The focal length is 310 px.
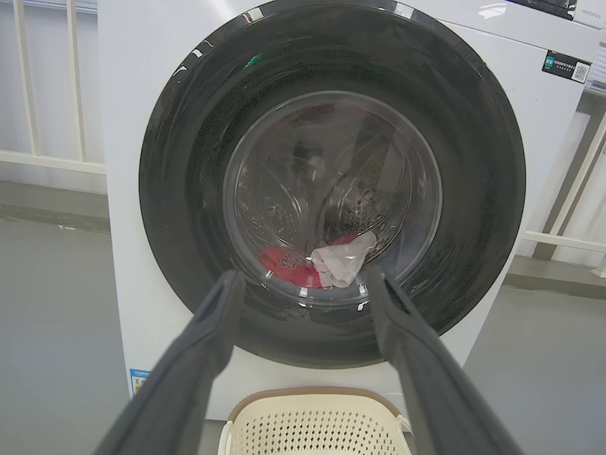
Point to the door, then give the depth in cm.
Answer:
(478, 189), 36.3 cm

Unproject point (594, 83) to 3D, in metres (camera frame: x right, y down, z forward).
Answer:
(0.991, -0.489, 0.972)

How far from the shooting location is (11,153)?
101.6 cm

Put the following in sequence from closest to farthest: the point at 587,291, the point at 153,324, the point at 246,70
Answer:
the point at 246,70
the point at 153,324
the point at 587,291

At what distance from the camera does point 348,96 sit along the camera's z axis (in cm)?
35.2

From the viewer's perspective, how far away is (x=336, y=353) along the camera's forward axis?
0.444 m

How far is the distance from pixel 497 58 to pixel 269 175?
1.025 ft

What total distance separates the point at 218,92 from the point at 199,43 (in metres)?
0.048

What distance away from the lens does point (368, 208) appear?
0.472 metres

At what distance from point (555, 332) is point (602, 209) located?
59.3cm

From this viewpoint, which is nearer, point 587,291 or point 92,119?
point 92,119

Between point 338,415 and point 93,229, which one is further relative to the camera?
point 93,229

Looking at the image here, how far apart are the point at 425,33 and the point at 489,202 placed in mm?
205

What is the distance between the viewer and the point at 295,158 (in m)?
0.427

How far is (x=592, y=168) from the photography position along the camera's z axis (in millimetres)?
1108

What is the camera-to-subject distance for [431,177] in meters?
0.399

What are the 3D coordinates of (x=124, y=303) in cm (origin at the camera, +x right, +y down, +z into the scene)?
(-25.9, 10.9, 45.6)

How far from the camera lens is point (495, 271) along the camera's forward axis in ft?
1.302
